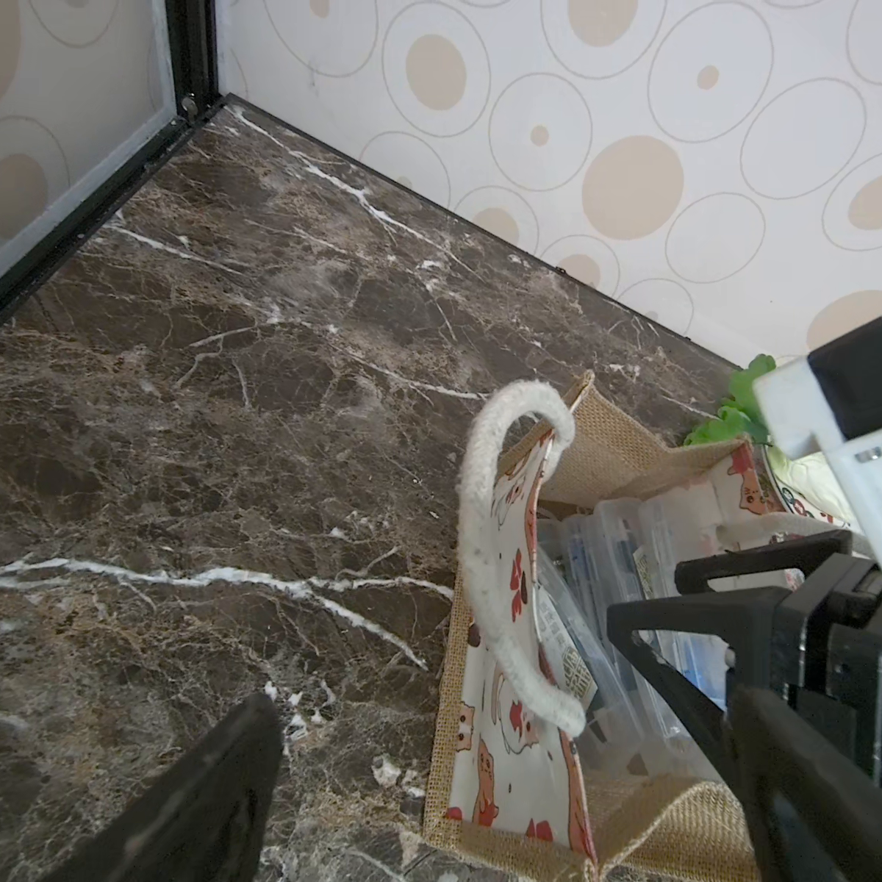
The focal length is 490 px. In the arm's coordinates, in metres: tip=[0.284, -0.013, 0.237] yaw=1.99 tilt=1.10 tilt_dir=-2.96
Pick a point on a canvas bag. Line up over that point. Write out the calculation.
Canvas bag: at (575, 825)
Going straight down, the gripper lands at: (325, 763)
Offset right in the picture: about 0.073 m
Offset up in the picture: about -0.021 m
Picture right, in the arm's axes = (cos(yaw), sin(yaw)) = (cos(1.99), sin(1.99)) = (-0.407, 0.913)
Picture up, in the arm's axes = (-sin(yaw), cos(yaw)) = (-0.913, -0.407)
Move = offset right * picture right + offset up * picture up = 0.073 * (-0.407, 0.913) + (-0.021) * (-0.913, -0.407) = (-0.011, 0.075) m
Target = tip + move = (0.284, -0.013) + (-0.011, 0.075) = (0.273, 0.062) m
Length of the move = sqrt((-0.011)^2 + 0.075^2) = 0.076 m
Lined up before moving (within 0.02 m)? 0.076 >= 0.02, so no
